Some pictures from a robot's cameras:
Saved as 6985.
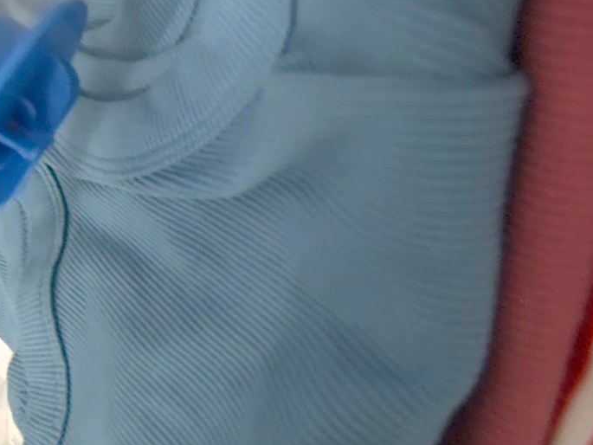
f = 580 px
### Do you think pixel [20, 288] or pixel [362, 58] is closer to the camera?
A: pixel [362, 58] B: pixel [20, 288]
A

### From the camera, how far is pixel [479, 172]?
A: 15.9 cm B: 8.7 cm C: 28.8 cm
B

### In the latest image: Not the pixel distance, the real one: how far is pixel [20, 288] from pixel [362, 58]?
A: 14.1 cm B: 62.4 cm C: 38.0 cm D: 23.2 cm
A

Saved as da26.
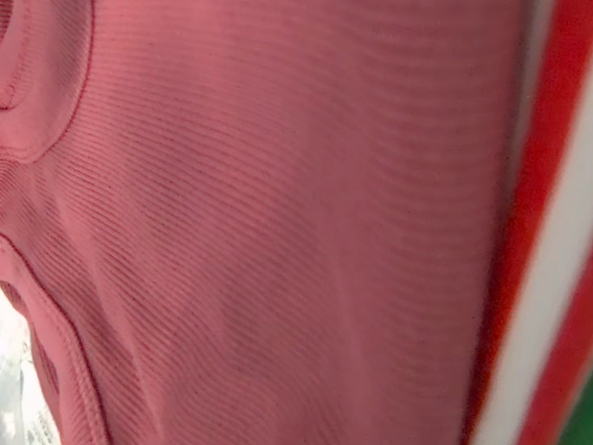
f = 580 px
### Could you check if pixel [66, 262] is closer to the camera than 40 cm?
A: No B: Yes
B

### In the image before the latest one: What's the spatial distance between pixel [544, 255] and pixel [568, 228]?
0.5 cm

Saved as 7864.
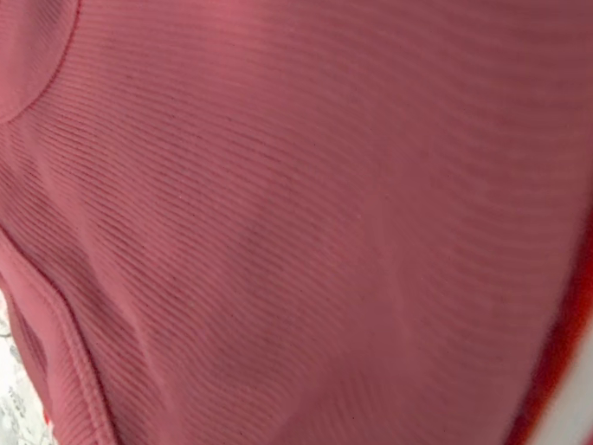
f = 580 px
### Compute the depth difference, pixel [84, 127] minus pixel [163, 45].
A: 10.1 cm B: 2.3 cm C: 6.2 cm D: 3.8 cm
B

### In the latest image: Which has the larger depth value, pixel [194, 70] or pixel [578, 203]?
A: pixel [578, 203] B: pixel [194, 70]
B

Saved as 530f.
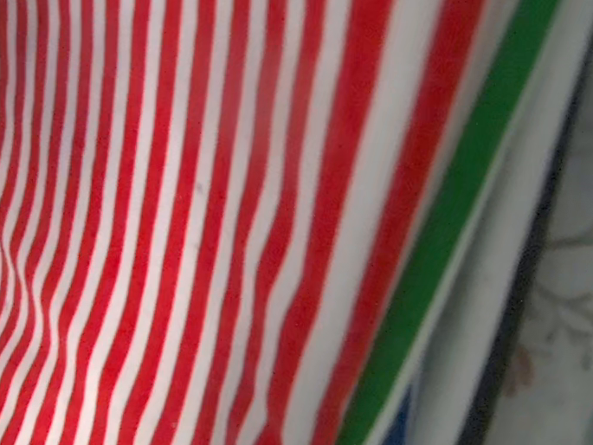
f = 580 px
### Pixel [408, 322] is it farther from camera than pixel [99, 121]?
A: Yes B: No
B

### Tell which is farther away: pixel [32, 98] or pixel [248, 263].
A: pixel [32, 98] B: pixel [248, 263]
A

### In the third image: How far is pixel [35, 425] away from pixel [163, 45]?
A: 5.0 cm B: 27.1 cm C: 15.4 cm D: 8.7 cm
B

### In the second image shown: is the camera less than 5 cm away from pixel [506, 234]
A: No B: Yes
A

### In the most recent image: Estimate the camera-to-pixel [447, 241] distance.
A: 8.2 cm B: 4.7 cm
A

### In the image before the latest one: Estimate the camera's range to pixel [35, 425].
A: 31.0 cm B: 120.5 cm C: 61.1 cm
A

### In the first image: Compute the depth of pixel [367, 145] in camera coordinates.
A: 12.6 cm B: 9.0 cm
B

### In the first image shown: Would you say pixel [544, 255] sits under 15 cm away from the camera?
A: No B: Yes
B

